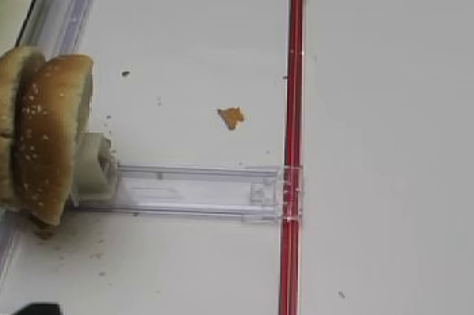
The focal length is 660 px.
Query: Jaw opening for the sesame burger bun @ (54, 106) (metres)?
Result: 0.030 m
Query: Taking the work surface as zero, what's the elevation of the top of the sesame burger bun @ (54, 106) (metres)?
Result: 0.096 m
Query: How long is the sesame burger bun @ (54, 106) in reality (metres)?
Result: 0.085 m
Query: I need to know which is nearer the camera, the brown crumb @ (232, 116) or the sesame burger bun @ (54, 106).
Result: the sesame burger bun
